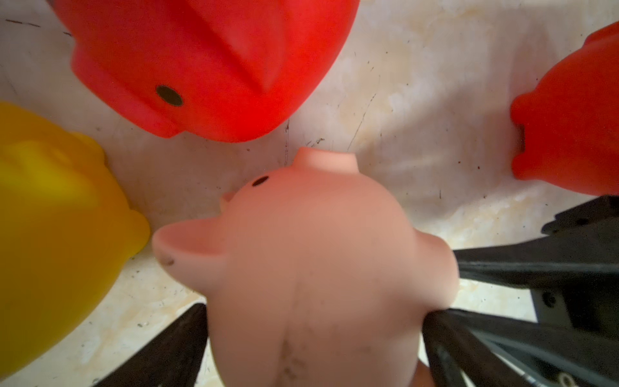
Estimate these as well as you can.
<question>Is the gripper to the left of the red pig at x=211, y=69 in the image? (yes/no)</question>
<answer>No</answer>
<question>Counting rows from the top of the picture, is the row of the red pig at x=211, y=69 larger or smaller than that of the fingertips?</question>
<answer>Smaller</answer>
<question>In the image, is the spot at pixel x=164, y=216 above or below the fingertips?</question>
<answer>Above</answer>
